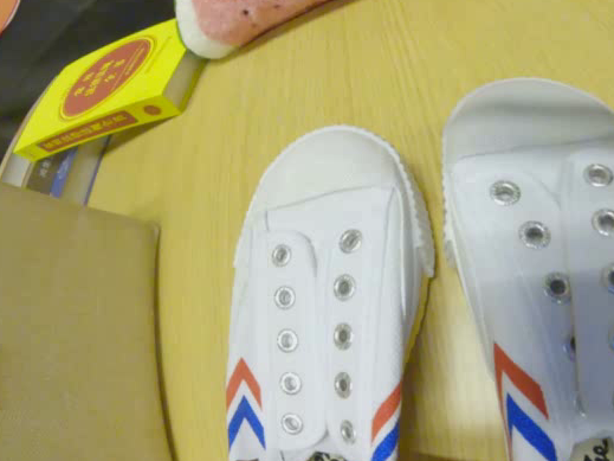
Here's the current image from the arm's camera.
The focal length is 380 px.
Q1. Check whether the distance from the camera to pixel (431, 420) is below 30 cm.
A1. yep

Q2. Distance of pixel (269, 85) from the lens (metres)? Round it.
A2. 0.29 m from the camera.

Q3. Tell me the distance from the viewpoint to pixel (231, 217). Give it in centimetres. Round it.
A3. It's 25 cm away.

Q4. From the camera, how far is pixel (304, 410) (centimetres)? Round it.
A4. It's about 13 cm away.

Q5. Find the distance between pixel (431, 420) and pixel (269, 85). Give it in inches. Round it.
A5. 11 in

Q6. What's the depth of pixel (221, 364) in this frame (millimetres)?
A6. Pixel (221, 364) sits about 209 mm away.

